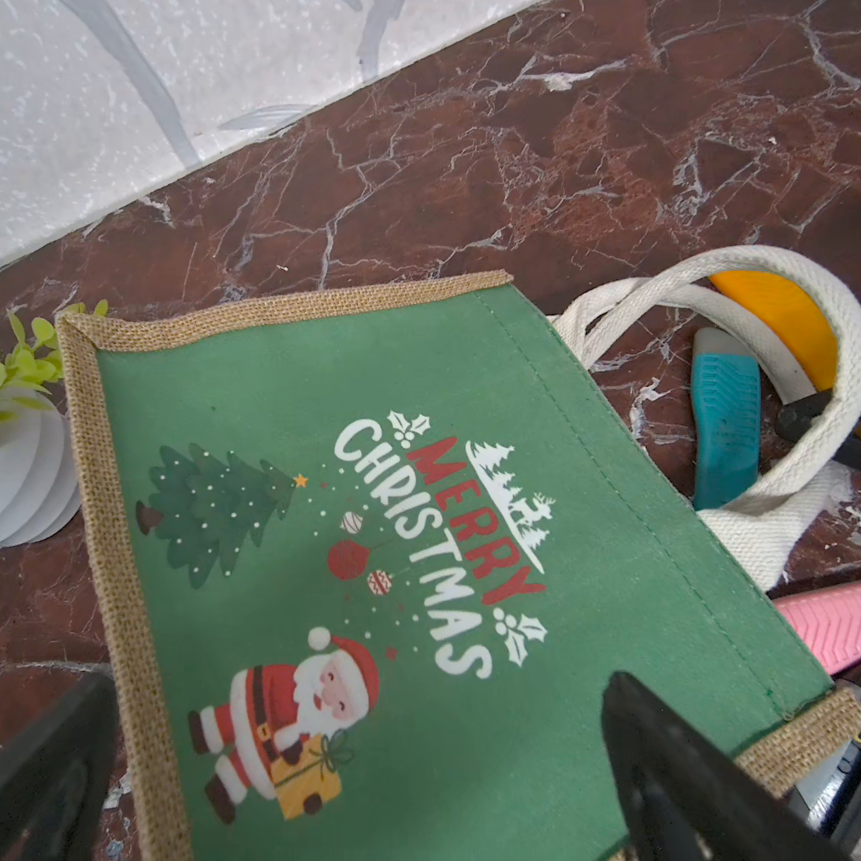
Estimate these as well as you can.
The flower pot at (0, 504) — how far ahead of the fingertips along the approach axis? Reply in plain English.
186 mm.

How far is the flower pot at (0, 504) laterally from where the fingertips are? Reply in plain English.
Approximately 226 mm to the left.

